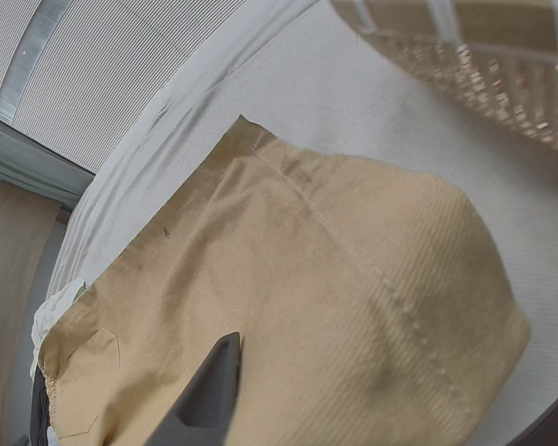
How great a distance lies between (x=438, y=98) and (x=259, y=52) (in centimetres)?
29.5

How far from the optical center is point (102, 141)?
3.129 feet

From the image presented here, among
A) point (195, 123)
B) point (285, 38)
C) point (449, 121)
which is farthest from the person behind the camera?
point (195, 123)

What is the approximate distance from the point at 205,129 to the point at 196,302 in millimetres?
249

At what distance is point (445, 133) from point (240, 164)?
0.126 m

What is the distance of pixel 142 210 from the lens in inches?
12.50

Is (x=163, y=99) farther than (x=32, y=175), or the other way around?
(x=32, y=175)

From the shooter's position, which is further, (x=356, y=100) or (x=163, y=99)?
(x=163, y=99)

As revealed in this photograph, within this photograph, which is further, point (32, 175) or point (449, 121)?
point (32, 175)

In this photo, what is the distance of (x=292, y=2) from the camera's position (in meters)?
0.337

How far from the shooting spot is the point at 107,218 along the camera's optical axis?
1.445 ft

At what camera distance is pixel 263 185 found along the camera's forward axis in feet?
0.452

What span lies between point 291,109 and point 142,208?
0.264 meters

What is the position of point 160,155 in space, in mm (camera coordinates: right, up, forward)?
(-202, 117, 361)

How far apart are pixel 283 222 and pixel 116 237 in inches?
14.58

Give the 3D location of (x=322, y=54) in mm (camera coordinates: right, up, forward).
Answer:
(50, 170, 208)

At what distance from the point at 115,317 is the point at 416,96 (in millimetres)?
283

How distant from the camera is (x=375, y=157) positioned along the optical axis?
5.15 inches

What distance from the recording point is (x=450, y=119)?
0.107 m

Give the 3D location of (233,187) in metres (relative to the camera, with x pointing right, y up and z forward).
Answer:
(-0.030, 0.024, 0.152)

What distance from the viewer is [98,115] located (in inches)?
34.05

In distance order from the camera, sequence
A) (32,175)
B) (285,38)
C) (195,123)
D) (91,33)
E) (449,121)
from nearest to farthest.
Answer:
1. (449,121)
2. (285,38)
3. (195,123)
4. (91,33)
5. (32,175)

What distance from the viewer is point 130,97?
0.876 m
